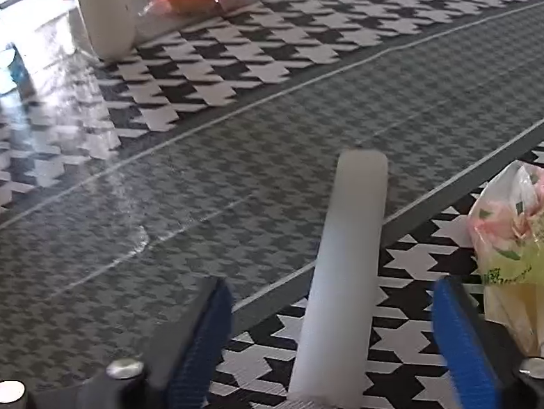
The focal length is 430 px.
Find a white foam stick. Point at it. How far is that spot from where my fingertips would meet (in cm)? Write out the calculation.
Where the fingertips would meet: pixel (329, 285), depth ≈ 13.1 cm
White foam stick: pixel (328, 371), depth ≈ 12.1 cm
Forward = object depth − fingertip depth = 12.1 − 13.1 = -1.0 cm
Right of the fingertips ≈ 0.0 cm
Down from the fingertips ≈ 2.6 cm
Straight-line distance = √(forward² + right² + down²) = √((-1.0)² + 0.0² + 2.6²) = 2.8 cm
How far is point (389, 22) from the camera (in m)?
0.297
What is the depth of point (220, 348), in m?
0.096
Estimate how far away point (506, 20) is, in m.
0.307
